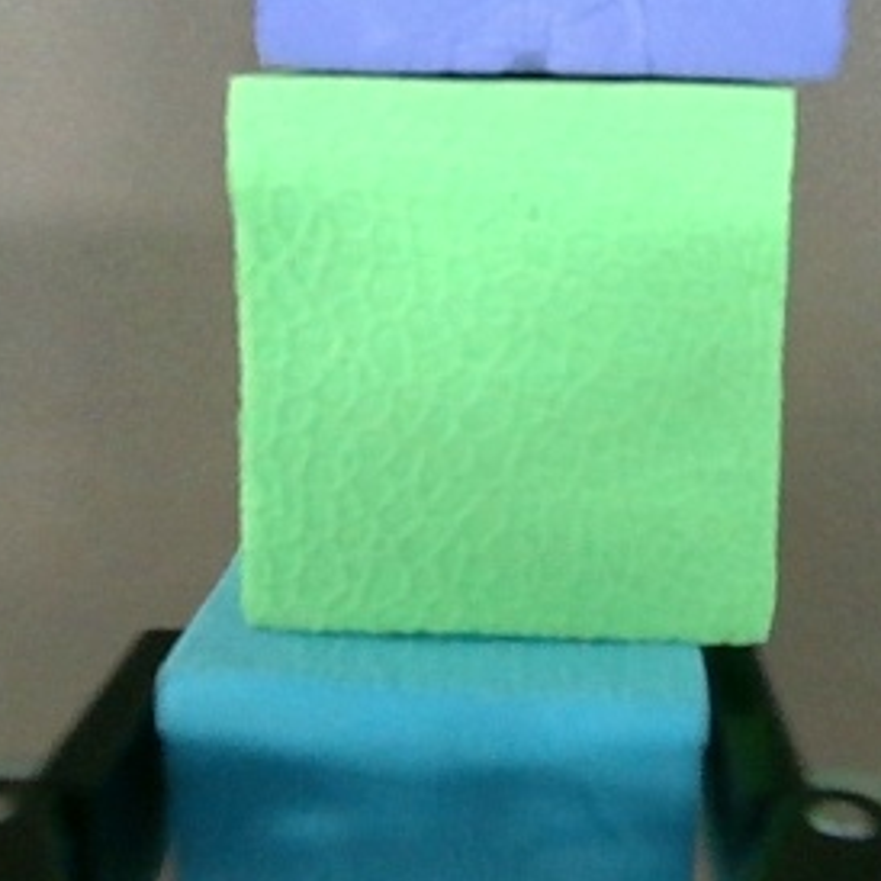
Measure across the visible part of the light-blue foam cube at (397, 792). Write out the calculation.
Actual size: about 5.5 cm
Endpoints: (168, 792), (699, 792)
Apparent size = 699 - 168 = 531 px
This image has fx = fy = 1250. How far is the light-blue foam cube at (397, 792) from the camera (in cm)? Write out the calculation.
Distance = focal length * actual size / apparent size = 1250 * 5.5 / 531 = 12.9 cm
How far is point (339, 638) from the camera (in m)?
0.135
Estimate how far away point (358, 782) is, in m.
0.129
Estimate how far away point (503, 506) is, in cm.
13.0
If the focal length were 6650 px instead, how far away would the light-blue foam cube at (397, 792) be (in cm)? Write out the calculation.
Distance = focal length * actual size / apparent size = 6650 * 5.5 / 531 = 68.9 cm
